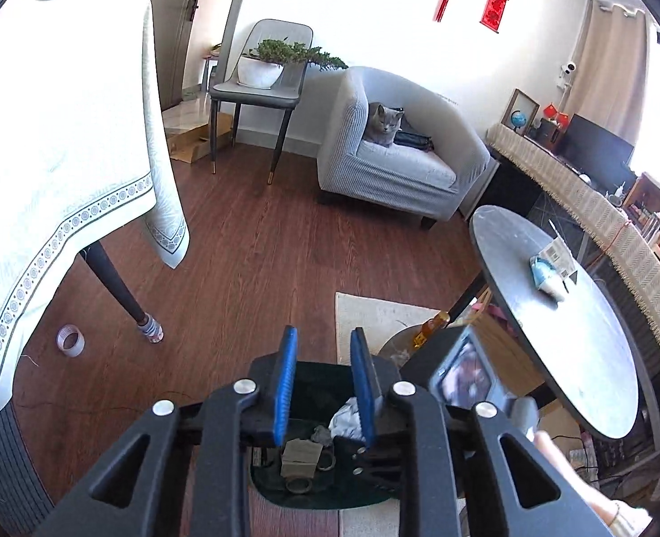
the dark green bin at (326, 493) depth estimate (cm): 45
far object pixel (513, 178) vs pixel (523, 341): pixel (513, 178)
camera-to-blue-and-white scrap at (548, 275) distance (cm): 29
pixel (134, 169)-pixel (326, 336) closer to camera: pixel (134, 169)
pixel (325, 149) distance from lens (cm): 114
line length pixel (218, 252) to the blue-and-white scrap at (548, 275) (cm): 90
